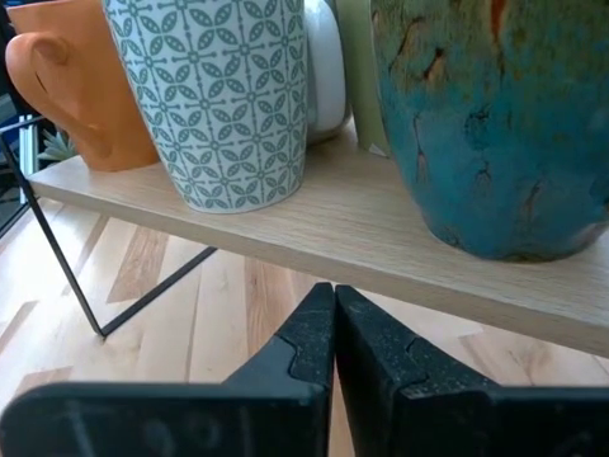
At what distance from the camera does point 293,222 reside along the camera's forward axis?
163 millimetres

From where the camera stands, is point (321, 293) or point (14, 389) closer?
point (321, 293)

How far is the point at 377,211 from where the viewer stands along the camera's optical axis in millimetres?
164

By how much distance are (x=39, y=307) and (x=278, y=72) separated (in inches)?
14.28

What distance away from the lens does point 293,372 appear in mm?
61

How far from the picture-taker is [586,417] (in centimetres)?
3.5

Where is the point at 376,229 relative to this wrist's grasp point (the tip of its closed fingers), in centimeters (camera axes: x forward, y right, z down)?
(4.3, 1.9, -1.9)

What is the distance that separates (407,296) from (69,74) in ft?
0.624

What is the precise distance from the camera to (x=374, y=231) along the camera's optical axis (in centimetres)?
15.1

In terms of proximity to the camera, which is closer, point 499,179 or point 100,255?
point 499,179

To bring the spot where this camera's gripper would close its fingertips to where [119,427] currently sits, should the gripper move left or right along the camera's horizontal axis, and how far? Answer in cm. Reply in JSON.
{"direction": "left", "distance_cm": 2.3}

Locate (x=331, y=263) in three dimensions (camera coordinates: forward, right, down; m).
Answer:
(0.139, 0.009, 0.012)

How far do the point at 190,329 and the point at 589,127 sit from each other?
31.0 centimetres

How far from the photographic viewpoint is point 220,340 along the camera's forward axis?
1.057 ft

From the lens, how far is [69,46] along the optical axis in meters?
0.193

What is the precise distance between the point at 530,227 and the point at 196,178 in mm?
117

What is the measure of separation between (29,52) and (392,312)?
26.9cm

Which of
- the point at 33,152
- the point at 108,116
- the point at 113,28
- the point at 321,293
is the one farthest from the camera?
the point at 33,152

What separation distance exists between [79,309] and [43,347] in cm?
4.8

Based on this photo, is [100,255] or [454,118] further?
[100,255]

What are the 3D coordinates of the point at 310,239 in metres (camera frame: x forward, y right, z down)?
(0.151, 0.002, 0.004)

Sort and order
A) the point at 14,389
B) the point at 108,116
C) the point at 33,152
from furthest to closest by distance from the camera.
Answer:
the point at 33,152
the point at 14,389
the point at 108,116

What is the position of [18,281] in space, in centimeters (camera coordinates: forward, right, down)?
(43.0, -30.8, 5.7)

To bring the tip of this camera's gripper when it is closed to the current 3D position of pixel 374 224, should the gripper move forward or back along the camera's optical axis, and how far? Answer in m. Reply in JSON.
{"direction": "forward", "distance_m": 0.046}

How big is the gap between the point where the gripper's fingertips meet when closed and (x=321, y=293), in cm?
1.3

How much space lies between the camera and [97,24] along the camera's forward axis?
0.651 feet

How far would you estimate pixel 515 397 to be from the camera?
35 mm
